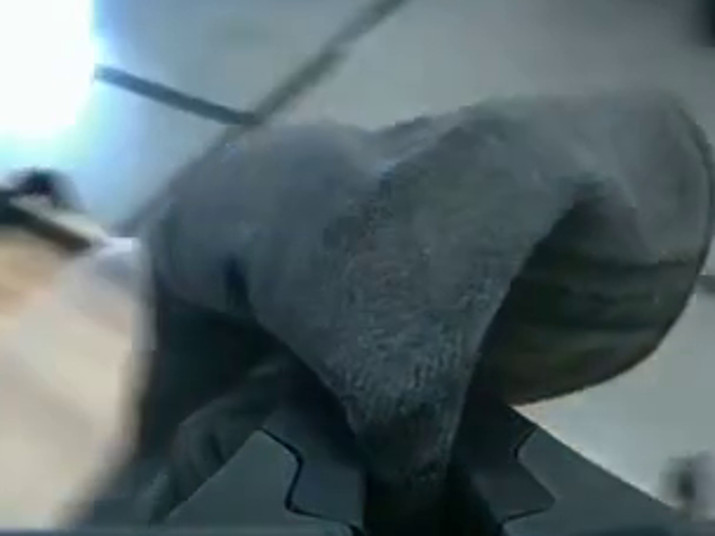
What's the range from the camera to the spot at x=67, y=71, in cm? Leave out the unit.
233.7
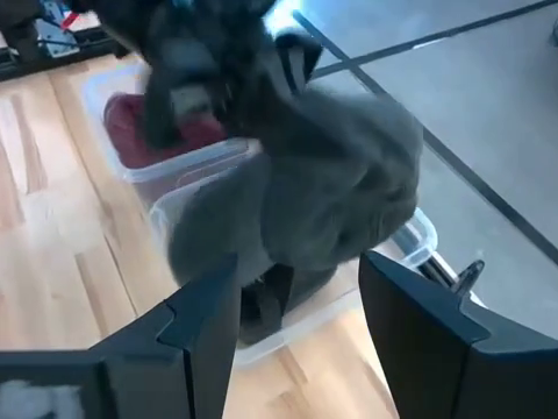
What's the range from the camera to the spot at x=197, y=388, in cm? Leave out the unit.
6.4
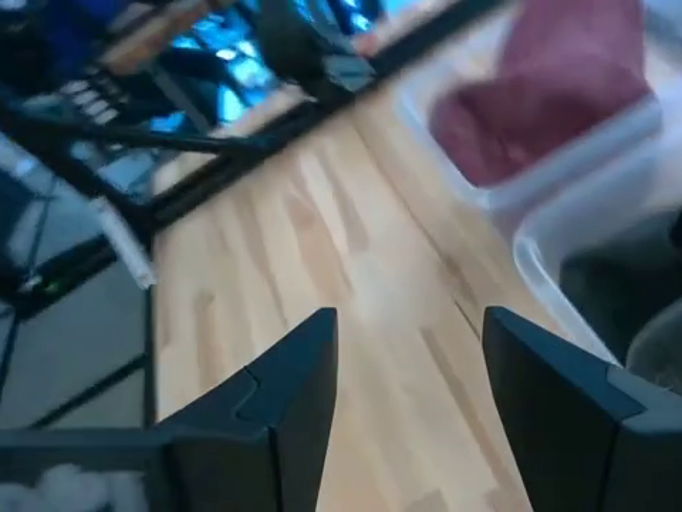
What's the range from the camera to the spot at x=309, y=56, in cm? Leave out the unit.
65.5
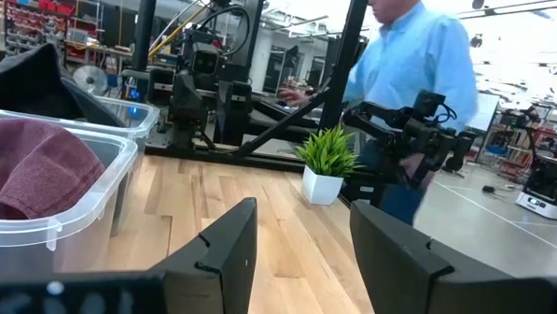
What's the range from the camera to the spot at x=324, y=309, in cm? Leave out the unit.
32.1
